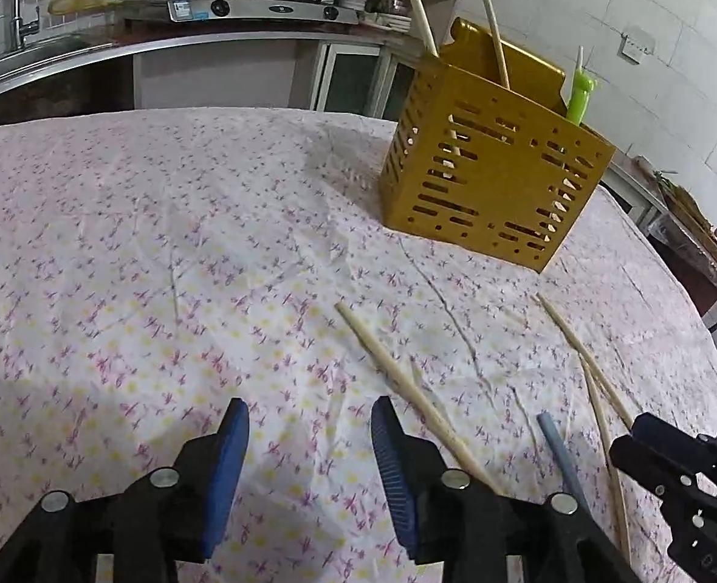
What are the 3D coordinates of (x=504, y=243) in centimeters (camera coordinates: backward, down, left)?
(-29.0, -4.0, -11.9)

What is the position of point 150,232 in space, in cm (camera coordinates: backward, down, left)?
(-20.3, -3.8, 12.6)

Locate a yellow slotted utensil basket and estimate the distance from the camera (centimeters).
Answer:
[491, 185], 25.3 centimeters

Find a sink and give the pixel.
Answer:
(4, 62)

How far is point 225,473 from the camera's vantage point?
8.0cm

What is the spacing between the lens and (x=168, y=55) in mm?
682

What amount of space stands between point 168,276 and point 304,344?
8.4 centimetres

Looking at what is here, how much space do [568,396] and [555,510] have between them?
0.179 m

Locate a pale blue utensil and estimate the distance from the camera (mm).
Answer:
(558,451), 183 mm

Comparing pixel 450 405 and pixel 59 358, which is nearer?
pixel 59 358

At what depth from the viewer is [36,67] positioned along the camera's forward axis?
0.427 m

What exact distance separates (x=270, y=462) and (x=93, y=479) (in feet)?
0.248

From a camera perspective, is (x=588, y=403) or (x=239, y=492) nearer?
(x=239, y=492)

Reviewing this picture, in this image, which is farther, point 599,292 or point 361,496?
point 599,292

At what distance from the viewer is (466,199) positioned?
0.263m

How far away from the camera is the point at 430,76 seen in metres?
0.218

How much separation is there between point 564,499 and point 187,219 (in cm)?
23.7

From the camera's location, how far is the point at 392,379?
0.611 feet

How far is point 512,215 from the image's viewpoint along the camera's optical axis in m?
0.271

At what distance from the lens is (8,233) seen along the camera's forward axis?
0.546 ft
